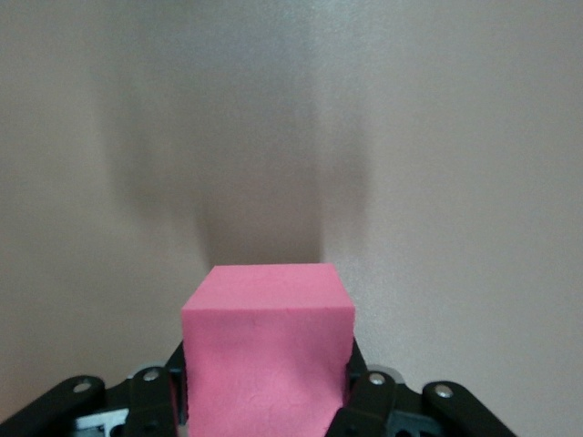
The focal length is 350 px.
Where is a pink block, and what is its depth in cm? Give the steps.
Location: (268, 330)
Edge pixels: (184, 350), (351, 350)
Span in pixels = 351 − 184 = 167 px
Physical span ≈ 5.7 cm
Depth = focal length × physical span / span in pixels = 350 × 5.7 / 167 = 11.9 cm
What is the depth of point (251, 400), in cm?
12.2
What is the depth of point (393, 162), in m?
0.196
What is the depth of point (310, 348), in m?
0.120
